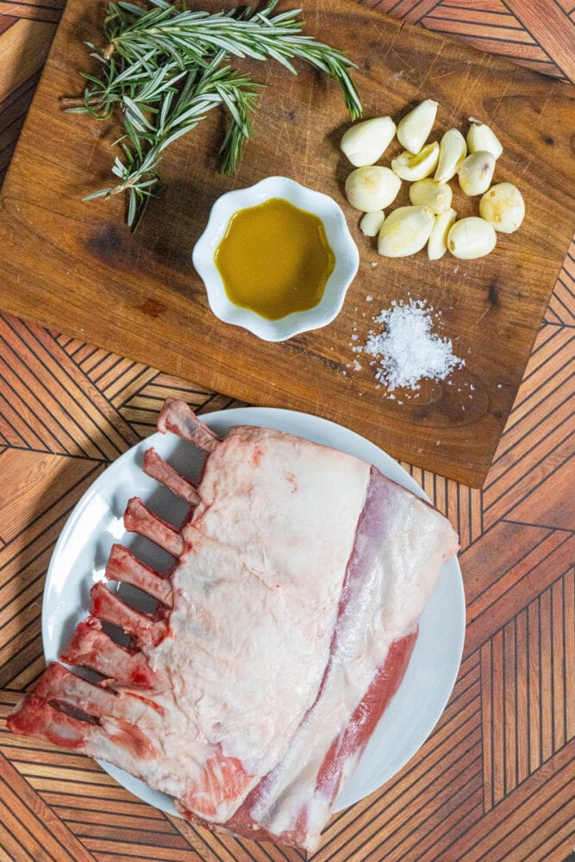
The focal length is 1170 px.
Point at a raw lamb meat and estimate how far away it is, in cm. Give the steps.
Position in the image: (253, 631)
Opposite edges: (153, 786), (363, 462)
Size in pixels = sqrt((363 - 153)^2 + (786 - 462)^2) = 386 px
Actual size ≈ 19.0 cm
Distance = focal length * actual size / size in pixels = 1170 * 19.0 / 386 = 57.6 cm
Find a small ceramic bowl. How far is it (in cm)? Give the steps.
Position in the image: (334, 239)
Opposite edges: (208, 223), (346, 290)
Size in pixels = sqrt((346 - 208)^2 + (290 - 223)^2) = 153 px
Actual size ≈ 7.8 cm
Distance = focal length * actual size / size in pixels = 1170 * 7.8 / 153 = 59.6 cm
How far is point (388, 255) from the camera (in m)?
0.624
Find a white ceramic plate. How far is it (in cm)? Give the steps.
Position in the image: (108, 528)
Opposite edges: (80, 501), (453, 683)
Size in pixels = sqrt((453 - 80)^2 + (683 - 501)^2) = 415 px
Actual size ≈ 21.7 cm
Distance = focal length * actual size / size in pixels = 1170 * 21.7 / 415 = 61.2 cm
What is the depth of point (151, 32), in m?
0.591
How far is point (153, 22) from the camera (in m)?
0.597
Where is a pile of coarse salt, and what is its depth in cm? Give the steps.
Position in the image: (409, 346)
Opposite edges: (379, 313), (437, 379)
Size in pixels = sqrt((437 - 379)^2 + (379 - 313)^2) = 88 px
Actual size ≈ 4.7 cm
Distance = focal length * actual size / size in pixels = 1170 * 4.7 / 88 = 62.5 cm
